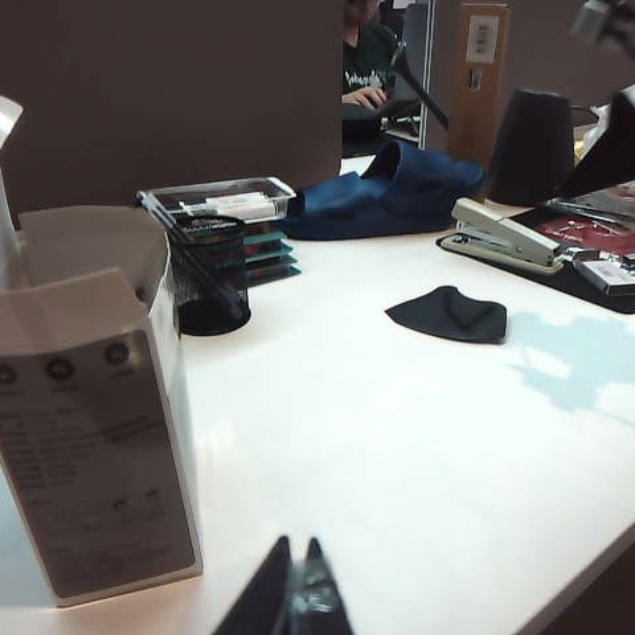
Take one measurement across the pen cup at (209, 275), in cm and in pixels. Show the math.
True size: about 12.5 cm
Edges: (205, 215), (214, 334)
Size in the image = sqrt((214 - 205)^2 + (334 - 215)^2) = 119 px
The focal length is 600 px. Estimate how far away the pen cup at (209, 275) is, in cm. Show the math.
Distance from the camera = focal length * true size / size in the image = 600 * 12.5 / 119 = 63.0 cm
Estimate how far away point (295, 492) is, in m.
0.407
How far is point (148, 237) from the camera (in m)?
0.365
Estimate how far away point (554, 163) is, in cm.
97.3
